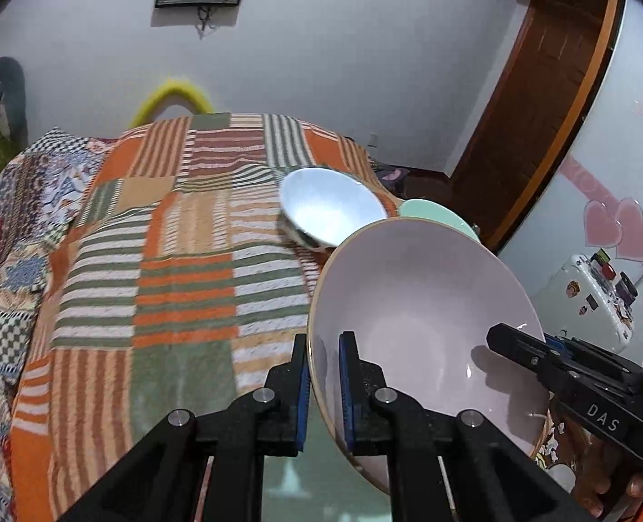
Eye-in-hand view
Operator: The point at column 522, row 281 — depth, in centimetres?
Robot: Its depth is about 112.7 centimetres.
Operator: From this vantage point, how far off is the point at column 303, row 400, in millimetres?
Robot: Estimated at 79 millimetres.
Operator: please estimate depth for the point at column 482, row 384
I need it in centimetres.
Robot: 14.7 centimetres.
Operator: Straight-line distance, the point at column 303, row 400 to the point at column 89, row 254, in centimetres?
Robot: Straight line: 36.1 centimetres.
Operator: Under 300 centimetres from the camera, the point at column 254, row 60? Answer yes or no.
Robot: yes
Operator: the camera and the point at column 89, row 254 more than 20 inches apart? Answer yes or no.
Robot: no
